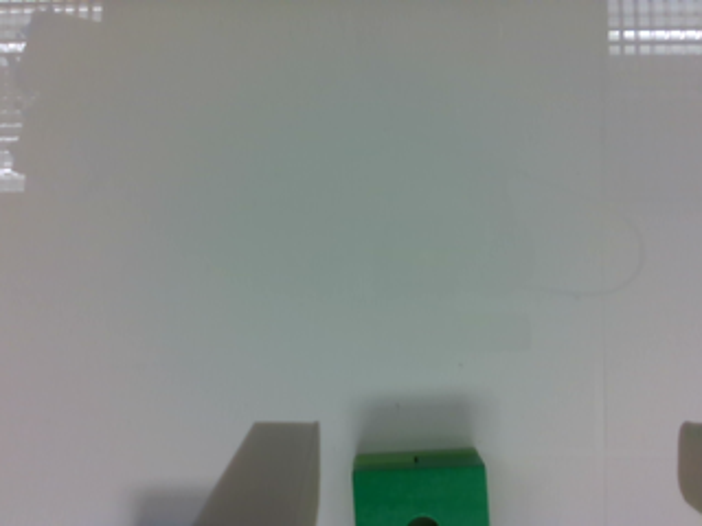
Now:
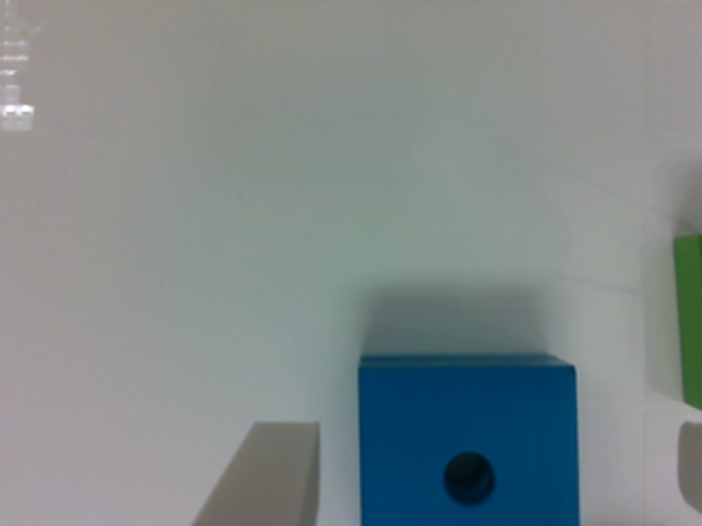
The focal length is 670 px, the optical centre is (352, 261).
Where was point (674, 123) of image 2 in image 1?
[354, 371]
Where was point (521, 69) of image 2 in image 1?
[246, 330]
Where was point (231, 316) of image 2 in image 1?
[39, 508]
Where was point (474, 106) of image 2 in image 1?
[213, 357]
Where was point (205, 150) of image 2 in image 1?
[21, 387]
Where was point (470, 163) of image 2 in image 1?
[210, 398]
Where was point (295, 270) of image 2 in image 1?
[84, 475]
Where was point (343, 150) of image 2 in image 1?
[119, 388]
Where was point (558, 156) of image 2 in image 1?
[272, 393]
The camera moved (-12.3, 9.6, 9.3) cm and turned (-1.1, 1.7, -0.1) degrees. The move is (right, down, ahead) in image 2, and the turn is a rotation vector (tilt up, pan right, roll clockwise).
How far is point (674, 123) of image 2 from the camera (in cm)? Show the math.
In image 1: (354, 371)
Lens distortion: small
Corrected for the turn = (354, 371) rotated by (1.1, -1.7, 0.1) degrees = (334, 358)
Parallax in x = 334 - 674 = -340 px
Pixels from centre = 334 - 352 = -18 px
Depth = (focal length * move right - pixels from centre * move ahead) / parallax = (670 * (-12.3) - (-18) * 9.3) / (-340) = (-8241 - (-167.4)) / (-340) = -8073.6 / (-340) = 23.7 cm
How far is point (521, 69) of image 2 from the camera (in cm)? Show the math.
In image 1: (246, 330)
Lens distortion: small
Corrected for the turn = (246, 330) rotated by (1.1, -1.7, 0.1) degrees = (226, 317)
Parallax in x = 226 - 521 = -295 px
Pixels from centre = 226 - 352 = -126 px
Depth = (focal length * move right - pixels from centre * move ahead) / parallax = (670 * (-12.3) - (-126) * 9.3) / (-295) = (-8241 - (-1171.8)) / (-295) = -7069.2 / (-295) = 24.0 cm
